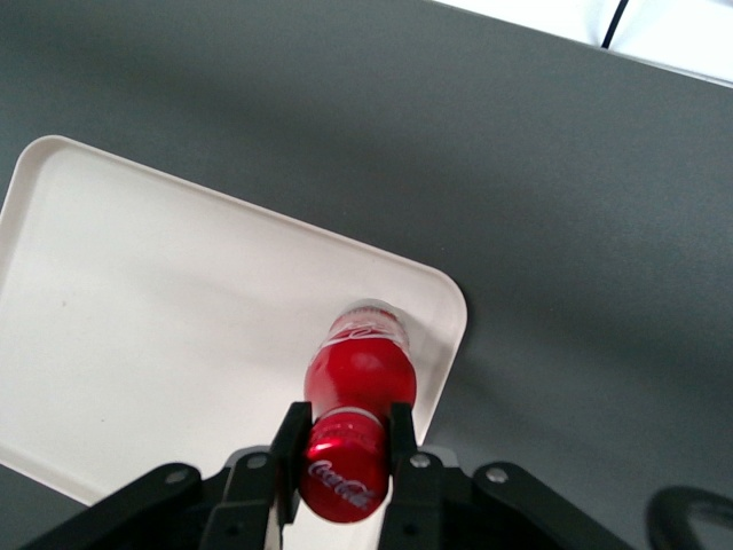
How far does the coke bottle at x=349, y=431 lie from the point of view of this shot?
Roughly 12.3cm.
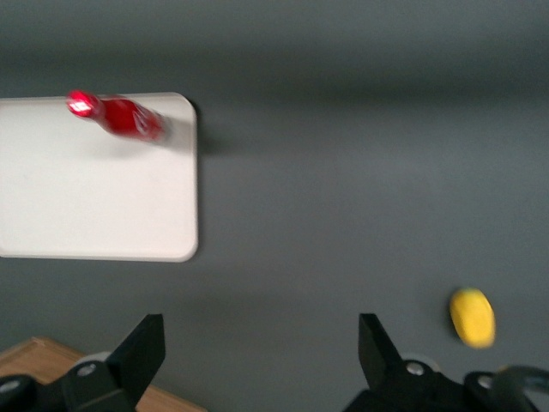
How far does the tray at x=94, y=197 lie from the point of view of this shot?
Roughly 54.7cm.
